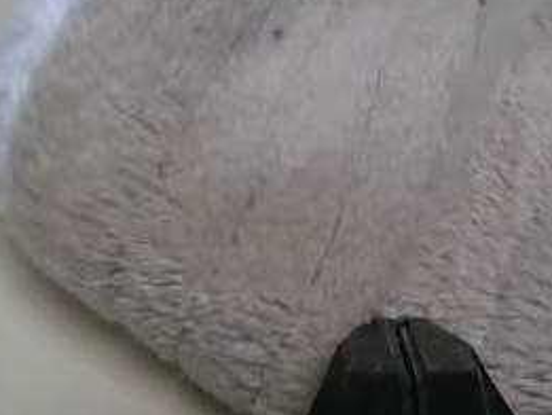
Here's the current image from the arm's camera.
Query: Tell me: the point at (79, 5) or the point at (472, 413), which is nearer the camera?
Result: the point at (472, 413)
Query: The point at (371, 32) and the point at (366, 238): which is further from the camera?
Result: the point at (371, 32)
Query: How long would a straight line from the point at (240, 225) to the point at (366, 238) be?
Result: 2.7 centimeters
